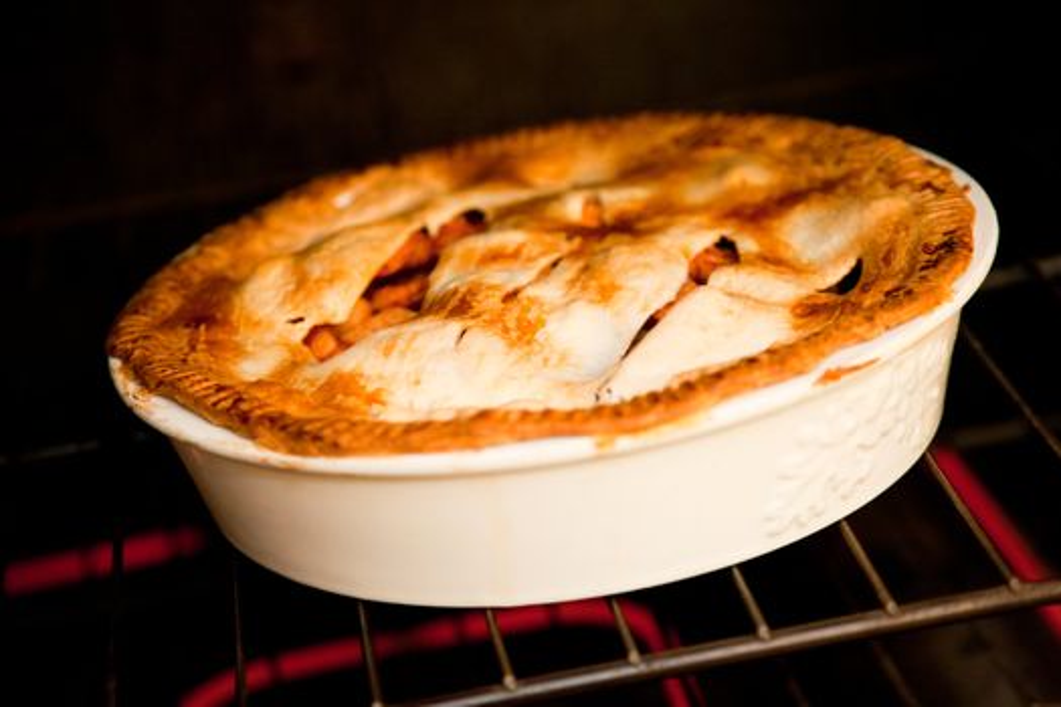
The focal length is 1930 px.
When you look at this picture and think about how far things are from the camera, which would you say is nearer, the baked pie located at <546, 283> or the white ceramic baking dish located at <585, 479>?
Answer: The white ceramic baking dish.
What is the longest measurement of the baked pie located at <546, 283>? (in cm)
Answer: 26.6 centimeters.
